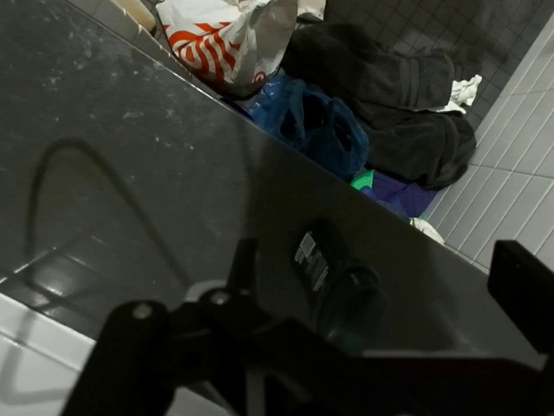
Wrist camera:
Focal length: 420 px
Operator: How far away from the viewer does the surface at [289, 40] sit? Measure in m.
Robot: approx. 1.095m
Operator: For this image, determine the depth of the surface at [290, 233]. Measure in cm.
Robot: approx. 33.4cm
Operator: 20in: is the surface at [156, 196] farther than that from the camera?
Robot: no
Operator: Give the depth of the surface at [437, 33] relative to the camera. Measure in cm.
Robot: approx. 123.7cm
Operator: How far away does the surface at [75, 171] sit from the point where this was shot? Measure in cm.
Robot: approx. 31.5cm
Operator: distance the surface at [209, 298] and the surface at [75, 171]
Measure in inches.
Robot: approx. 9.6in
